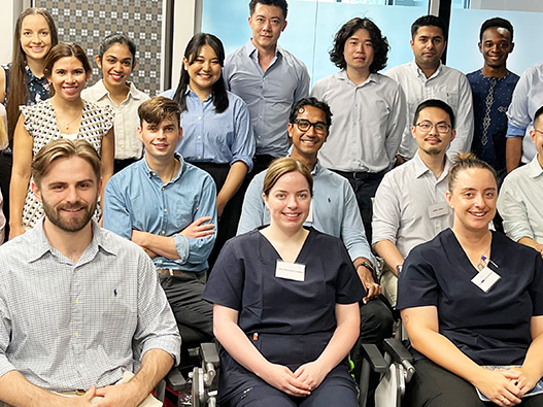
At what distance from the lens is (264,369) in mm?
2592

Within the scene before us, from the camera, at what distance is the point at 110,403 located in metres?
2.32

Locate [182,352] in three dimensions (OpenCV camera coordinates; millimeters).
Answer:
(-378, 637, 3250)

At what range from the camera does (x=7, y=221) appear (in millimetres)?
4005

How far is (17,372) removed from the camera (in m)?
2.28

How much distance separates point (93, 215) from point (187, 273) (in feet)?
3.45

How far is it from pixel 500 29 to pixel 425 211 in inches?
68.2

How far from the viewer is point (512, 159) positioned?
4.54 m

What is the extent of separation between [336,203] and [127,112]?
1268mm

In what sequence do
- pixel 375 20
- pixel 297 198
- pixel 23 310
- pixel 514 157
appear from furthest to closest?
pixel 375 20, pixel 514 157, pixel 297 198, pixel 23 310

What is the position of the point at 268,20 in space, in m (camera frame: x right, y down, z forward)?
(-0.02, -1.02, 4.22)

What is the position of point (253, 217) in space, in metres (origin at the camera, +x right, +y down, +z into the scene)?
(-0.08, 0.06, 3.39)

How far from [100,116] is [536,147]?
235cm

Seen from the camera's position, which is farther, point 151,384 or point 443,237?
point 443,237

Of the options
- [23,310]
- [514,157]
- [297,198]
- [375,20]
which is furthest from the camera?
[375,20]

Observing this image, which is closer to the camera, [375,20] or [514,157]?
[514,157]

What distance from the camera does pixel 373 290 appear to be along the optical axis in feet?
11.2

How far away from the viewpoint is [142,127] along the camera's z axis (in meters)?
3.42

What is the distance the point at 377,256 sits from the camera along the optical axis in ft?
12.2

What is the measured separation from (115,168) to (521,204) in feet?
6.99

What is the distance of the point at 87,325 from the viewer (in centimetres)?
242

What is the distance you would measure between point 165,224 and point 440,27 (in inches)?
87.4

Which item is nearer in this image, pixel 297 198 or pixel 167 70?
pixel 297 198
